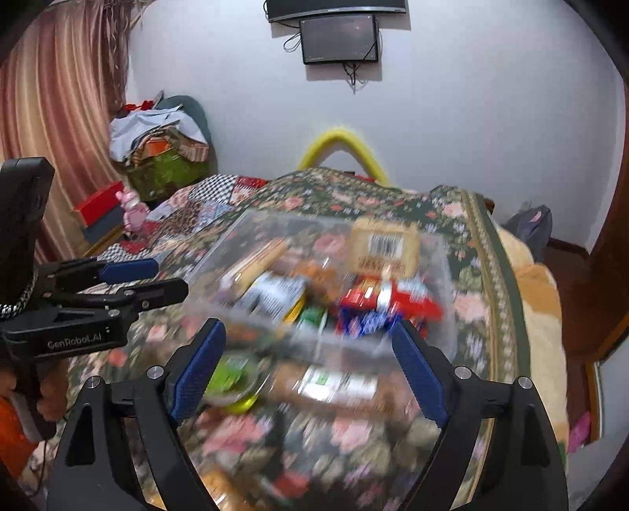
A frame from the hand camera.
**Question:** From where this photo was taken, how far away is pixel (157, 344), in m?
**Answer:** 0.258 metres

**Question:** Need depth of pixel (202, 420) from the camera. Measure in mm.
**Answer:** 179 millimetres

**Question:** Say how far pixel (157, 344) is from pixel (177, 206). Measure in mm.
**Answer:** 902 millimetres

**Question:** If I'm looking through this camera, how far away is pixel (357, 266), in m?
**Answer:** 0.255 metres

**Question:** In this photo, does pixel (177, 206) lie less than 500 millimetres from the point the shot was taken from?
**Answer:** Nope

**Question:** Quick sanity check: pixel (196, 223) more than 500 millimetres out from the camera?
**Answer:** Yep

